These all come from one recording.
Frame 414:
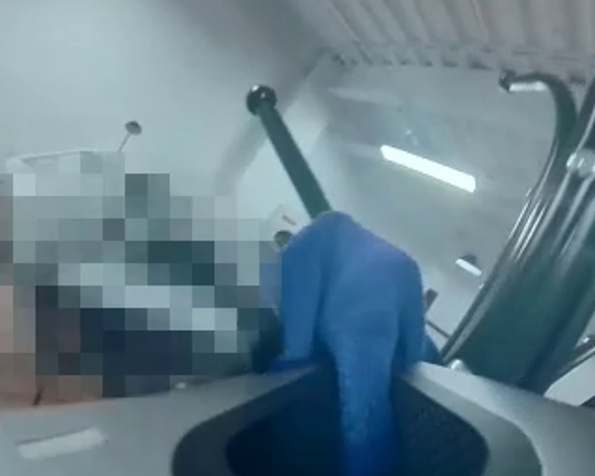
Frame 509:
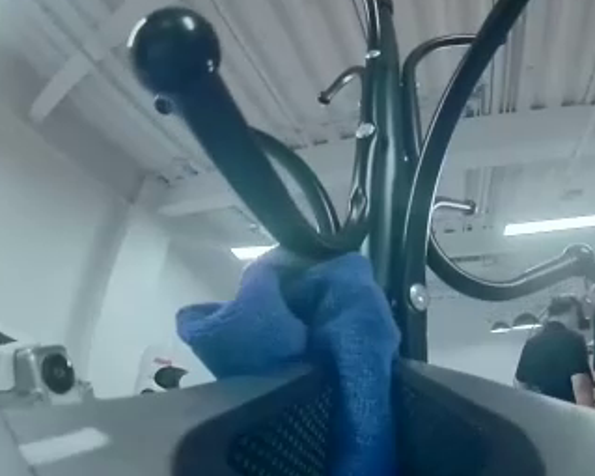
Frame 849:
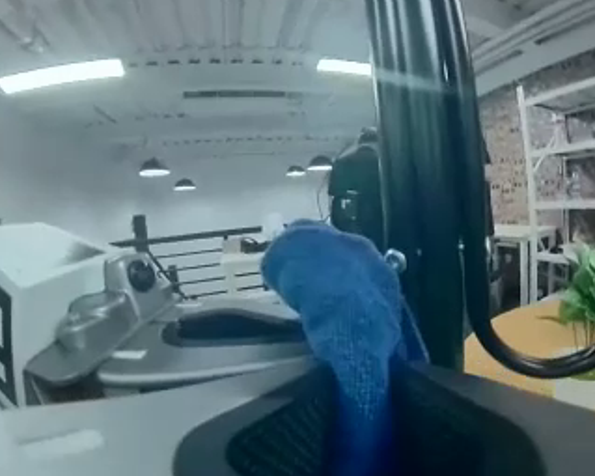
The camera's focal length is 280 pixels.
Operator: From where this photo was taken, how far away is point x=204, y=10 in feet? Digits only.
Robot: 7.0
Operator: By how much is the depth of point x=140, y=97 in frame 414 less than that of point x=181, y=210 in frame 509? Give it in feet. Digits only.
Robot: 2.1
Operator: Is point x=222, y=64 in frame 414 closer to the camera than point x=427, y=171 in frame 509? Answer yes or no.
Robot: No.
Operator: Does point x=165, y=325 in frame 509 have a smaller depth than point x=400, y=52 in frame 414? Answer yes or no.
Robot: No.
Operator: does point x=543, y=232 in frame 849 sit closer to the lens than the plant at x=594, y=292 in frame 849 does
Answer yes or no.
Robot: No.
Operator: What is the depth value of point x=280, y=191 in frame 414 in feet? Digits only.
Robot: 11.9
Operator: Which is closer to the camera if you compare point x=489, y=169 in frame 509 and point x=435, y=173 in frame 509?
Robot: point x=435, y=173 in frame 509
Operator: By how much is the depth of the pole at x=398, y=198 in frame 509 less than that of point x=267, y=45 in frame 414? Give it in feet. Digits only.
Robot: 8.1
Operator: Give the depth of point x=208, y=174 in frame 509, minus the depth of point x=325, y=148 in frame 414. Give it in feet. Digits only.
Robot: -2.2
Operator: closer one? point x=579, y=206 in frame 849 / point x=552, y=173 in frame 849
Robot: point x=579, y=206 in frame 849
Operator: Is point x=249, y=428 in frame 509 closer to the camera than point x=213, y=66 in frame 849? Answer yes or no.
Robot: Yes.
